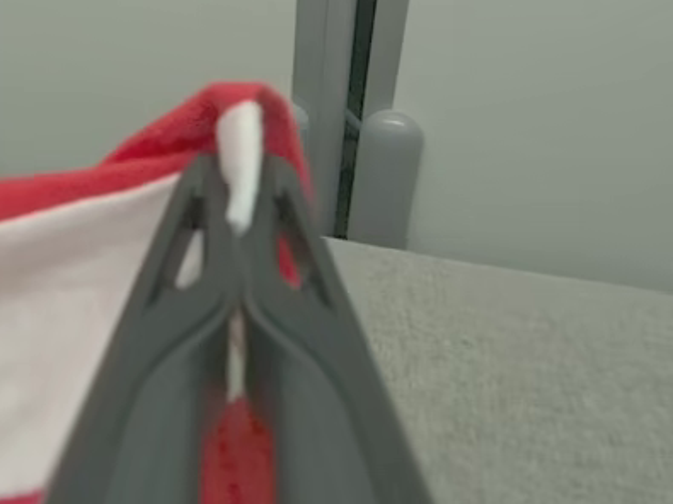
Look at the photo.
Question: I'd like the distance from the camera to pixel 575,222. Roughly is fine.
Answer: Close to 56 centimeters.

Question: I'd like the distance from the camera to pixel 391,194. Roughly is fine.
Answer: Close to 55 centimeters.

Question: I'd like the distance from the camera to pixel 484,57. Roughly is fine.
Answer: Close to 50 centimeters.

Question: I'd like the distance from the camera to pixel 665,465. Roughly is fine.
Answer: Close to 20 centimeters.

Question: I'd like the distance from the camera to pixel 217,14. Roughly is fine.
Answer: Close to 49 centimeters.

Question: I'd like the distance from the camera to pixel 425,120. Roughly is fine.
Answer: Close to 53 centimeters.

